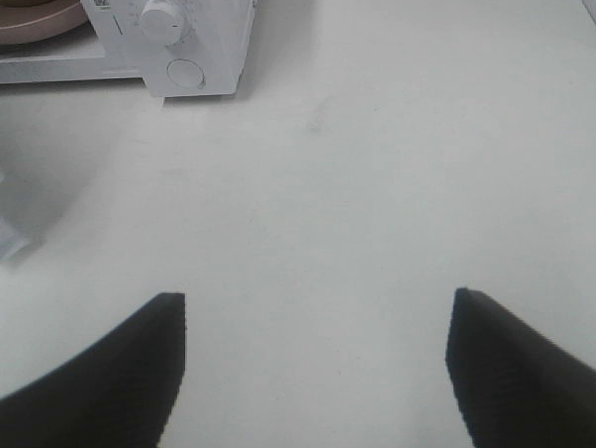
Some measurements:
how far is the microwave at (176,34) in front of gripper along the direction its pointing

About 14.1 inches along the axis.

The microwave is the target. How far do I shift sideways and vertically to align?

Jog 4.5 inches left and 2.0 inches up.

